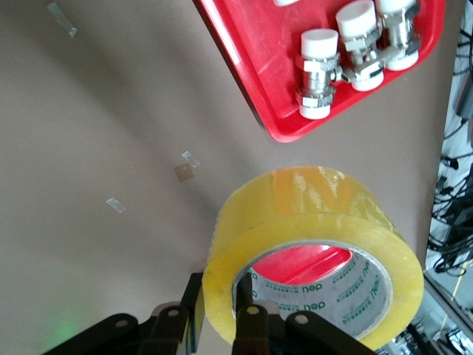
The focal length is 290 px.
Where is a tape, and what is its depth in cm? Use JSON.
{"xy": [296, 206], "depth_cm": 12.4}
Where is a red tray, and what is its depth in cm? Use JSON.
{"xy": [255, 32], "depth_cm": 32.5}
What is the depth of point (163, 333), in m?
0.102
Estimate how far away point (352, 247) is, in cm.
12.5
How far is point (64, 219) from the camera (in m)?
0.418
